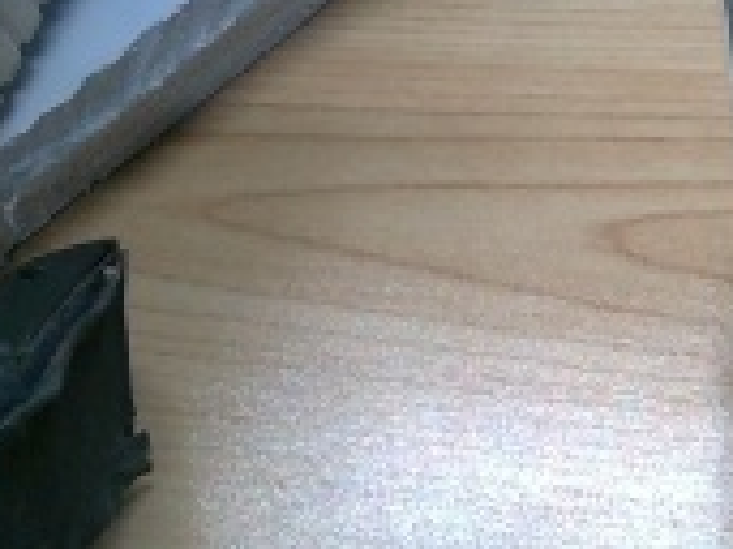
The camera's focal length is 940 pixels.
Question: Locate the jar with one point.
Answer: I don't see the jar anywhere in the frame.

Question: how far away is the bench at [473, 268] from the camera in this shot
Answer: 0.115m

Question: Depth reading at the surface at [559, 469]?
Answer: 0.102m

